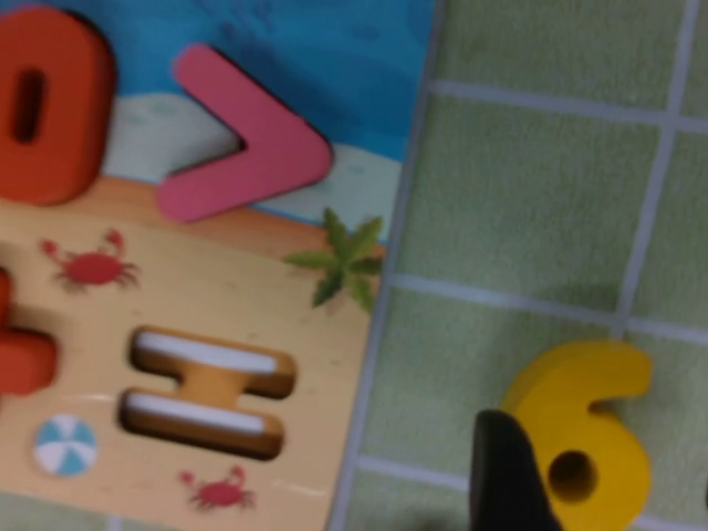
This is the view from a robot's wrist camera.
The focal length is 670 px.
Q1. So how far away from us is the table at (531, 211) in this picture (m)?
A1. 0.168

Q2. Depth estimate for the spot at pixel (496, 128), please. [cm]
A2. 16.6

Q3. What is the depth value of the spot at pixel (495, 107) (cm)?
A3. 16.4

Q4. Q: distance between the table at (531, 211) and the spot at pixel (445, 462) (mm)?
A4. 68

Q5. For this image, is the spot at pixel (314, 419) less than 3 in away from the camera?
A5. No.

